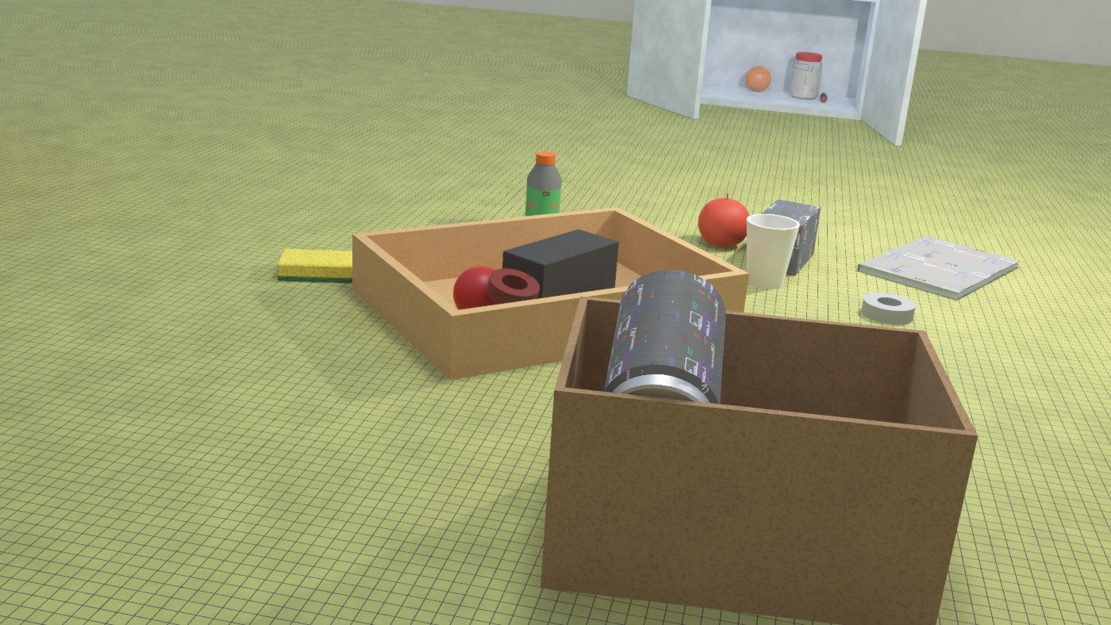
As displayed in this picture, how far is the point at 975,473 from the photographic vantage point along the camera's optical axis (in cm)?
110.4

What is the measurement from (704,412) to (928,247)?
107.6cm

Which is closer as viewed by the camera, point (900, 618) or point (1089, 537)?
point (900, 618)

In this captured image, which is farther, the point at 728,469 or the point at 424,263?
the point at 424,263

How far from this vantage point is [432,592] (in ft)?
2.850

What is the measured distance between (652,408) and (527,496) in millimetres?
235

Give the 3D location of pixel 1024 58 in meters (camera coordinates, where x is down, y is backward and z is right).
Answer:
(-0.907, -4.048, 1.674)

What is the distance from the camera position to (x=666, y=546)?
2.813 feet

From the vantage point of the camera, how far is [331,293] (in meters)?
1.449

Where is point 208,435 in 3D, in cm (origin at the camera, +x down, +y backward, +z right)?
(11.7, -107.8, -33.0)

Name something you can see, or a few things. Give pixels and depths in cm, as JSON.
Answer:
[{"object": "jar", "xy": [669, 339], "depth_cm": 85.2}]

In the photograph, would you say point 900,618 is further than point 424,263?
No

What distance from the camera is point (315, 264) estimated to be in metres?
1.473

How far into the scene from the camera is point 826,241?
1.797 m

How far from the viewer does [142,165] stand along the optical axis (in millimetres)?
1962

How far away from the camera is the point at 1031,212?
6.719 feet

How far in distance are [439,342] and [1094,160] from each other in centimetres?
185.5

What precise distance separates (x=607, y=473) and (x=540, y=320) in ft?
1.432
